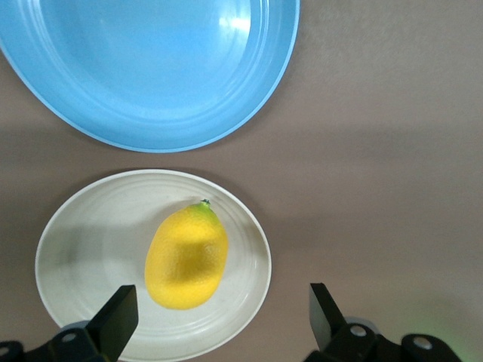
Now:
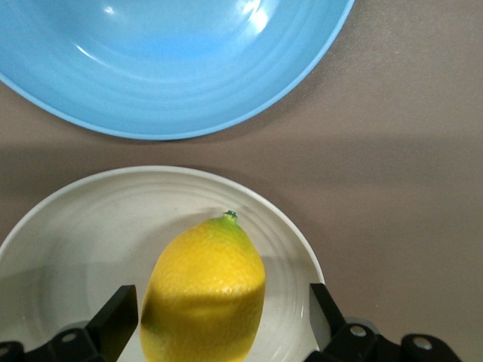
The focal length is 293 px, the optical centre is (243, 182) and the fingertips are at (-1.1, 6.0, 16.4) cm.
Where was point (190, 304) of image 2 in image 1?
[178, 258]
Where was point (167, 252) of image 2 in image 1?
[163, 226]
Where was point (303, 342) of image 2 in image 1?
[257, 285]
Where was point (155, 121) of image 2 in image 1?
[155, 139]
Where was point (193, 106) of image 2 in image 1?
[181, 129]
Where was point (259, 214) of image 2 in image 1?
[225, 201]
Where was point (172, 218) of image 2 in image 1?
[165, 203]
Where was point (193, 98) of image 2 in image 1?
[181, 122]
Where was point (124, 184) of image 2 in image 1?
[132, 180]
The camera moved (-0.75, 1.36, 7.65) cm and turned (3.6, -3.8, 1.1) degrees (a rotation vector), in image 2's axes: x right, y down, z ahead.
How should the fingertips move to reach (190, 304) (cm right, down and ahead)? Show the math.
In image 1: (178, 258)
Lens distortion: small
Corrected for the turn = (178, 258) rotated by (-3.6, 3.8, -1.1) degrees = (199, 278)
Disparity in y = 278 - 304 = -26 px
Pixels from centre = 278 - 182 = 96 px
Depth = (focal length * move down - pixels from centre * move ahead) / disparity = (293 * 1.36 - 96 * 7.65) / (-26) = (398.48 - 734.4) / (-26) = -335.92 / (-26) = 12.9 cm
Right of the camera = (x - centre x) * depth / focal length = (190 - 243) * 12.9 / 293 = -2.3 cm
Down from the camera = (y - centre y) * depth / focal length = (304 - 182) * 12.9 / 293 = 5.4 cm
From the fingertips = (right, down, depth) - fingertips = (-2.3, 5.4, 12.9) - (-1.1, 6.0, 16.4) = (-1.2, -0.6, -3.5) cm
Between the fingers? maybe
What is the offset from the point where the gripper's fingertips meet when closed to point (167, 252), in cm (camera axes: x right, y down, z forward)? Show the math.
In image 1: (163, 226)
Lens distortion: small
Corrected for the turn = (163, 226) rotated by (-3.6, 3.8, -1.1) degrees = (184, 246)
Disparity in x = 184 - 167 = 17 px
Pixels from centre = 184 - 243 = -59 px
Depth = (focal length * move right - pixels from centre * move ahead) / disparity = (293 * (-0.75) - (-59) * 7.65) / 17 = (-219.75 - (-451.35)) / 17 = 231.6 / 17 = 13.6 cm
Right of the camera = (x - centre x) * depth / focal length = (167 - 243) * 13.6 / 293 = -3.5 cm
Down from the camera = (y - centre y) * depth / focal length = (252 - 182) * 13.6 / 293 = 3.2 cm
From the fingertips = (right, down, depth) - fingertips = (-3.5, 3.2, 13.6) - (-1.1, 6.0, 16.4) = (-2.4, -2.8, -2.8) cm
Between the fingers? no
